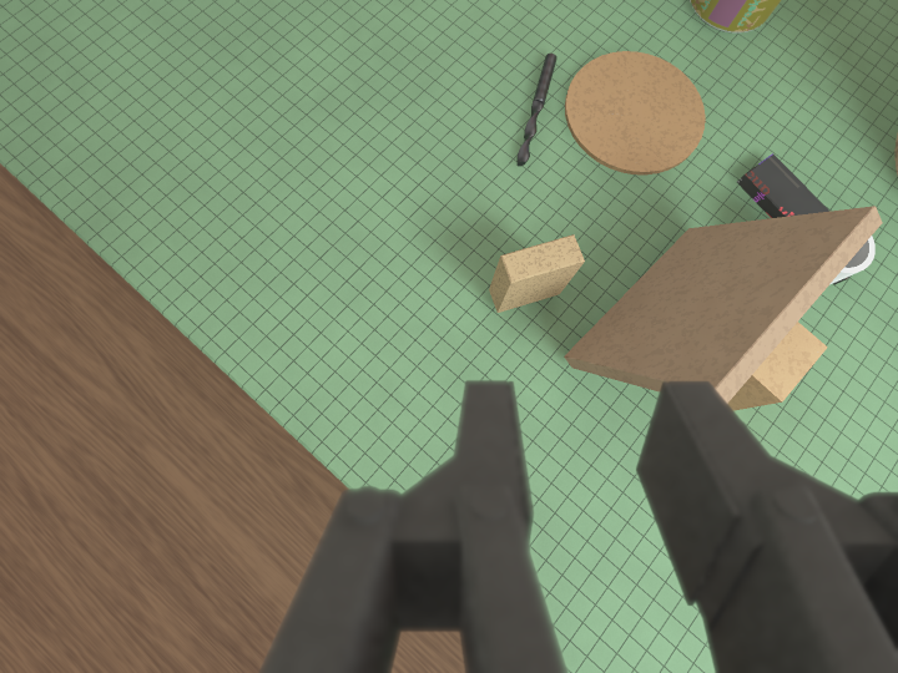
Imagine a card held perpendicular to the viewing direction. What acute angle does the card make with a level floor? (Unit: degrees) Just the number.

14

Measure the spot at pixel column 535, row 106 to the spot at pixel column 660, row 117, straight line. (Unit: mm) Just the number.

93

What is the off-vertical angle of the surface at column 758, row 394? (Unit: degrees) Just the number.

0

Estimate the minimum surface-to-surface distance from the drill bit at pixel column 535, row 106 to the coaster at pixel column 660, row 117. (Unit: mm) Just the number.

14

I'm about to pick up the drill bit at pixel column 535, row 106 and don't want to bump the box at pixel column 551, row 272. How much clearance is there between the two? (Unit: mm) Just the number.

80

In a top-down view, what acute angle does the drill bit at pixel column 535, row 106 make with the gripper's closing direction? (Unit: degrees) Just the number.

74

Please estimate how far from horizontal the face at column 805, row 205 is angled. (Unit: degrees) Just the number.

0

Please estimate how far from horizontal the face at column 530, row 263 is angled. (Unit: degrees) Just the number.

0

